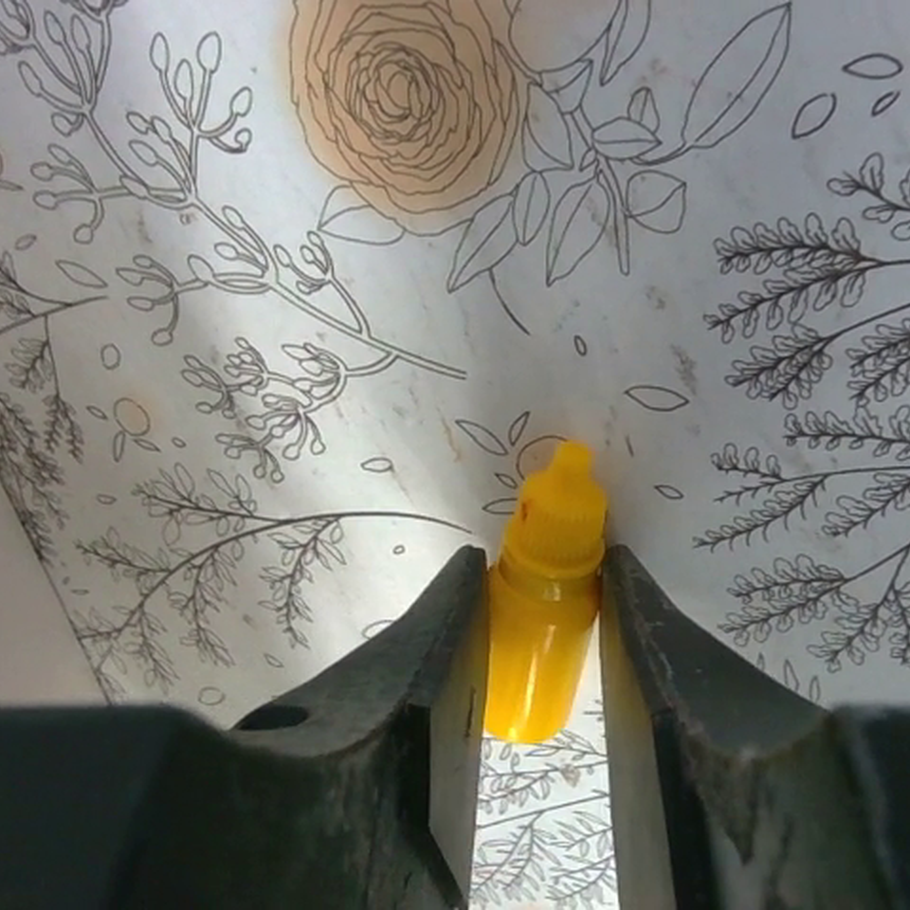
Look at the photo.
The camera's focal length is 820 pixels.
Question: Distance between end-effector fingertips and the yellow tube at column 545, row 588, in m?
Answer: 0.009 m

